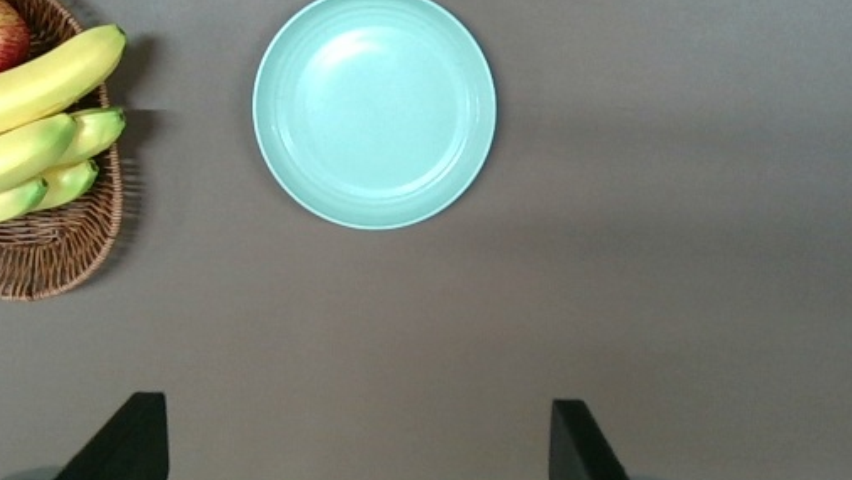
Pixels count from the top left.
Gripper aimed at the pale mint-green round shallow plate at column 374, row 96, within 4 cm?
Answer: No.
